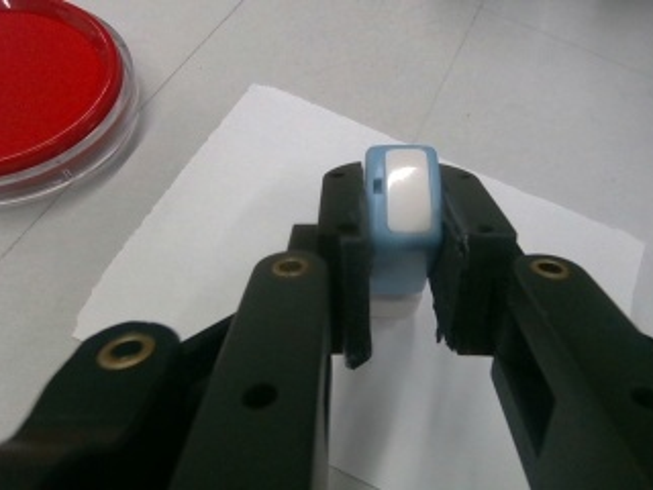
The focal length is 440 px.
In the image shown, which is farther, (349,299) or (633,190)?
(633,190)

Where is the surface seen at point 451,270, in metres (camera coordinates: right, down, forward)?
(0.026, 0.005, 0.089)

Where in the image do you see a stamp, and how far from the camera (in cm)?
(400, 219), 9.6 cm

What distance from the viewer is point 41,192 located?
14.0 centimetres

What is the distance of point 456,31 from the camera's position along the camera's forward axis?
0.624 feet

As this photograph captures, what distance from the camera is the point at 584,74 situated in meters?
0.183

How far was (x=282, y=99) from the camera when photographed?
165mm

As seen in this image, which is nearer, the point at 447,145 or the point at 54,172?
the point at 54,172

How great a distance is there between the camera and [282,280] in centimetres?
7.6

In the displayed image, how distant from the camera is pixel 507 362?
8.1 cm

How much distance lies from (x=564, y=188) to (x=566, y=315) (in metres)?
0.109

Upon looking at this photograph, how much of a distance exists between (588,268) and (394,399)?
0.079 m

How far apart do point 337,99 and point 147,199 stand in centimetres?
7.6

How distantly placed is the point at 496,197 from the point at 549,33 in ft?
0.332

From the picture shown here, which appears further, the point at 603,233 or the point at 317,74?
the point at 317,74

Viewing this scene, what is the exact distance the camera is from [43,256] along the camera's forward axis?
133mm

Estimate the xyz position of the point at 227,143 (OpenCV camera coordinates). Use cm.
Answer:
(-3.3, -3.4, 15.4)

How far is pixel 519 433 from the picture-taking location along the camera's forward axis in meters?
0.074
